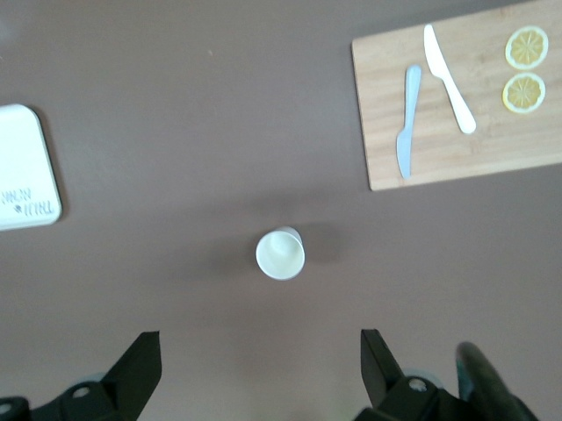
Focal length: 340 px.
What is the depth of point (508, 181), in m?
0.55
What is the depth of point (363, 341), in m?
0.15
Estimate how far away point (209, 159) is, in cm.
59.8
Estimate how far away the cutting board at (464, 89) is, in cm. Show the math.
True size ~ 24.1 cm
Edges: (454, 18), (477, 174)
Size in the image = sqrt((477 - 454)**2 + (174 - 18)**2) = 158 px
Depth = focal length * true size / size in the image = 340 * 24.1 / 158 = 51.9 cm
